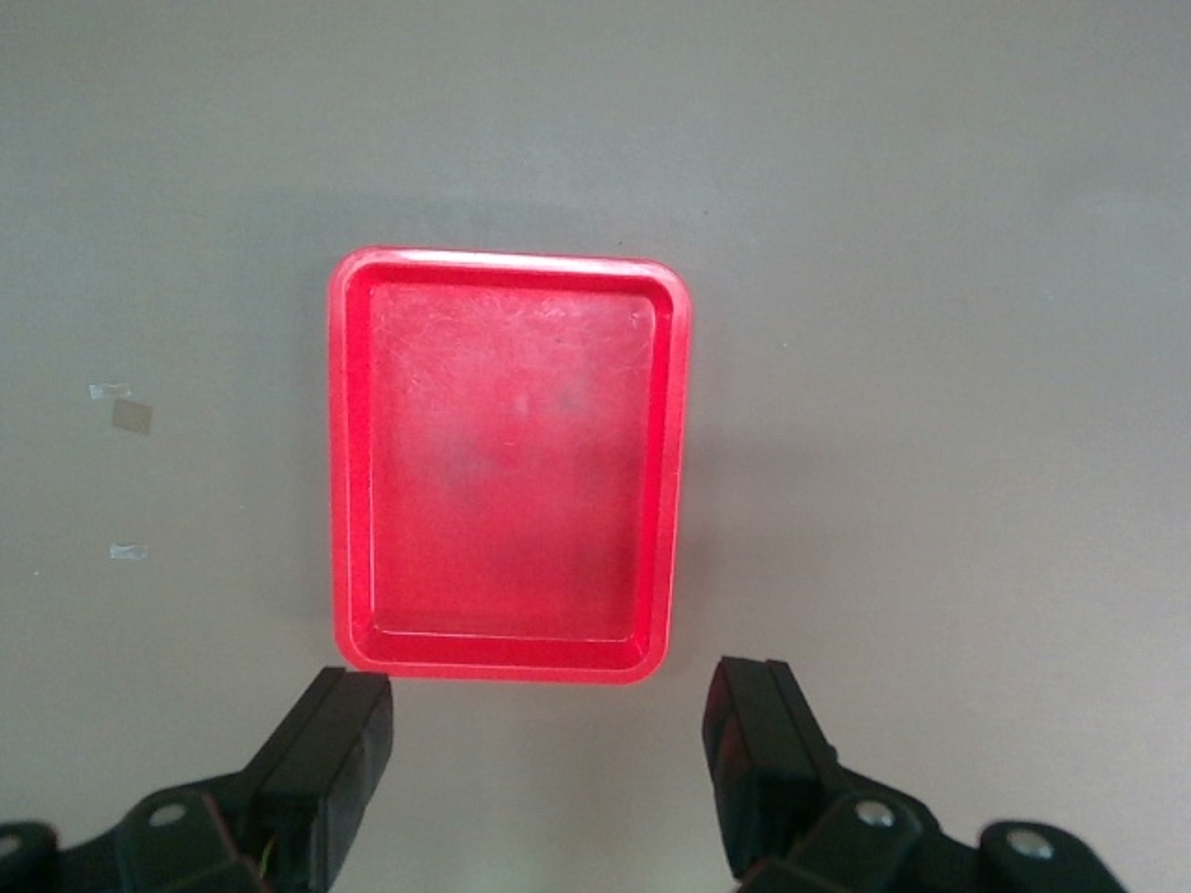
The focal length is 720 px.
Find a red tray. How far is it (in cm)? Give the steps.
Position in the image: (510, 386)
Opposite edges: (490, 678), (512, 256)
Size in pixels = √((512 − 490)² + (678 − 256)²) = 423 px
Real size ≈ 33.1 cm
Distance from the camera = focal length × real size ÷ size in pixels = 720 × 33.1 ÷ 423 = 56.3 cm
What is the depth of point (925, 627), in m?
0.610
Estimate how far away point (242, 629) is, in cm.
59.5
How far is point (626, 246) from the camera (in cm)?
54.8
